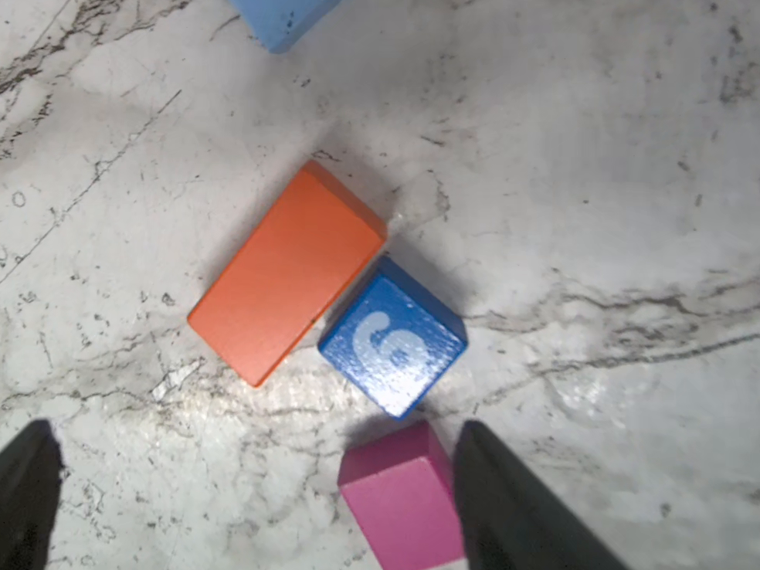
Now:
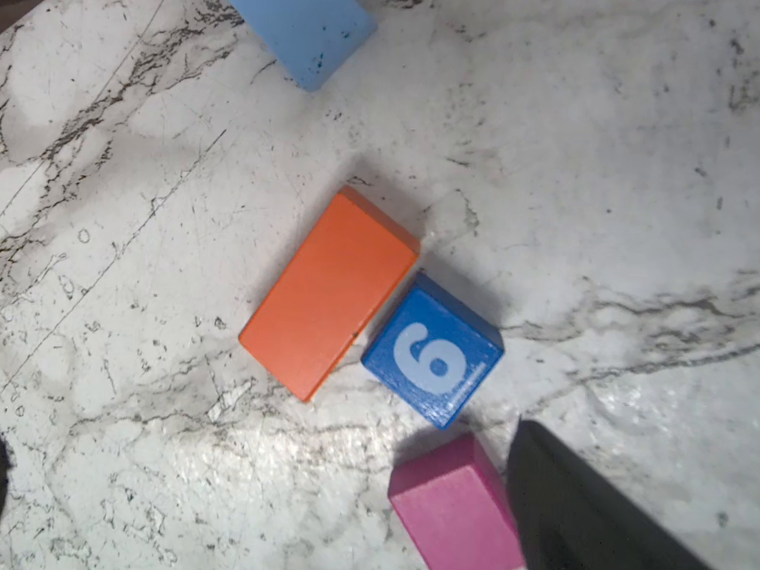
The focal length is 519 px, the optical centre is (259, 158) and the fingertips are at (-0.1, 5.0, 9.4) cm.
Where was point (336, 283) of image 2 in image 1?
[295, 265]
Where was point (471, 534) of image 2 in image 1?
[418, 523]
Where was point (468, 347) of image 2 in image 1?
[431, 338]
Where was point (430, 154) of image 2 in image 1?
[404, 130]
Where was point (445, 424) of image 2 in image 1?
[401, 413]
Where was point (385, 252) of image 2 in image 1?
[349, 235]
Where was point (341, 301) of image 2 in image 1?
[300, 285]
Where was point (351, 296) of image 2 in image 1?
[310, 280]
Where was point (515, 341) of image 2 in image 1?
[478, 331]
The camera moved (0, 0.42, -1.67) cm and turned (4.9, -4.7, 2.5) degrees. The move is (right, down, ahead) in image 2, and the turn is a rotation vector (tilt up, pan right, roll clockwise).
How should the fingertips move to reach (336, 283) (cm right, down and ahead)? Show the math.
In image 1: (295, 265)
Lens distortion: small
With the camera's turn undone = (295, 265) rotated by (-4.9, 4.7, -2.5) degrees = (345, 311)
Shift in y = 311 - 283 = 28 px
Pixels from centre = 311 - 158 = 153 px
Depth = (focal length * move down - pixels from centre * move ahead) / shift = (519 * 0.42 - 153 * (-1.67)) / 28 = (217.98 - (-255.51)) / 28 = 473.49 / 28 = 16.9 cm
Right of the camera ≈ 2.5 cm
Down from the camera ≈ 3.8 cm
From the fingertips = (right, down, depth) - fingertips = (2.5, 3.8, 16.9) - (-0.1, 5.0, 9.4) = (2.6, -1.2, 7.5) cm
Would the fingertips close on that exact spot? no
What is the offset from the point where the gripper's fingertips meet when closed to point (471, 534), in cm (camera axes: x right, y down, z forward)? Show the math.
In image 1: (418, 523)
Lens distortion: small
With the camera's turn undone = (418, 523) rotated by (-4.9, 4.7, -2.5) degrees = (497, 598)
Shift in y = 598 - 534 = 64 px
Pixels from centre = 598 - 158 = 440 px
Depth = (focal length * move down - pixels from centre * move ahead) / shift = (519 * 0.42 - 440 * (-1.67)) / 64 = (217.98 - (-734.8)) / 64 = 952.78 / 64 = 14.9 cm
Right of the camera ≈ 6.1 cm
Down from the camera ≈ 10.2 cm
From the fingertips = (right, down, depth) - fingertips = (6.1, 10.2, 14.9) - (-0.1, 5.0, 9.4) = (6.2, 5.2, 5.5) cm
Would the fingertips close on that exact spot? no
